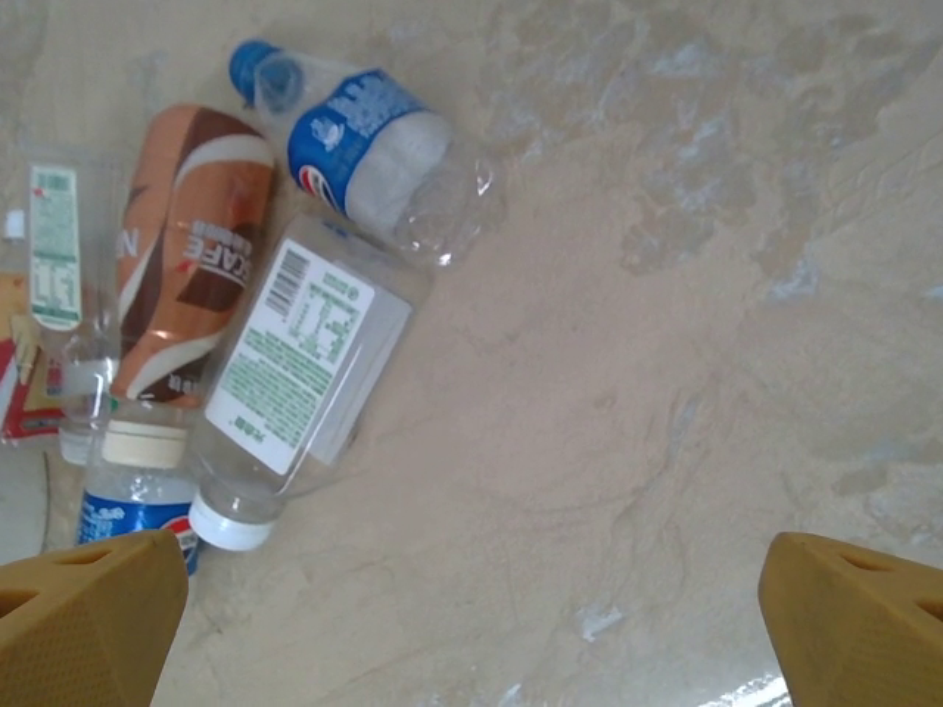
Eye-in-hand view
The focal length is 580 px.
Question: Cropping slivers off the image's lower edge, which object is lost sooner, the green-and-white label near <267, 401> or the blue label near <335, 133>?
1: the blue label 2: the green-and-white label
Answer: 2: the green-and-white label

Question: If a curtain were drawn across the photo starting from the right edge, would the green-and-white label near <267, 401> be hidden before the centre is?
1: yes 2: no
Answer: 2: no

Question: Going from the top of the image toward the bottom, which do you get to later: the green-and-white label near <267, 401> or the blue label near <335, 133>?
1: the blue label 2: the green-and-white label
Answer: 2: the green-and-white label

